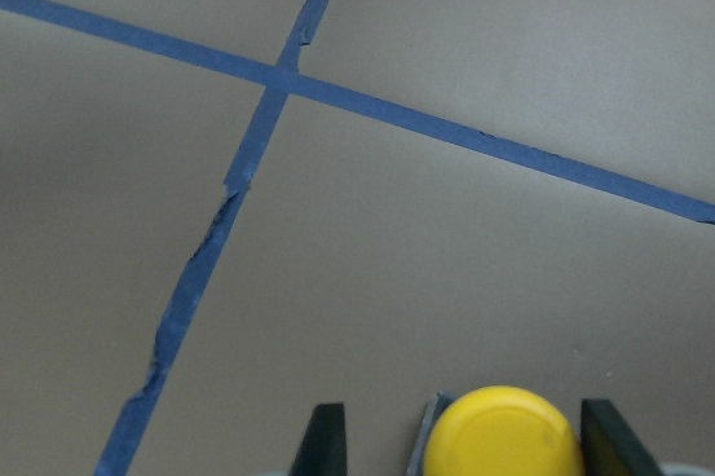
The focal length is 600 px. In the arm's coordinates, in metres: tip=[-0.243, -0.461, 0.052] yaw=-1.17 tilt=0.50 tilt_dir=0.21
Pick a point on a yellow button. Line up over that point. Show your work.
Yellow button: pixel (504, 461)
Where the gripper would land: (461, 435)
Offset right in the image: about 0.007 m
Offset up in the image: about -0.007 m
Image right, in the arm's axes = (cos(yaw), sin(yaw)) = (cos(-1.17), sin(-1.17)) = (0.390, -0.921)
Image up, in the arm's axes = (-sin(yaw), cos(yaw)) = (0.921, 0.390)
Move = offset right * image right + offset up * image up = 0.007 * (0.390, -0.921) + (-0.007) * (0.921, 0.390) = (-0.004, -0.009) m
New position = tip + move = (-0.243, -0.461) + (-0.004, -0.009) = (-0.247, -0.470) m
Length of the move = sqrt((-0.004)^2 + (-0.009)^2) = 0.010 m
Lined up before the move (within 0.02 m)? 0.010 < 0.02, so yes
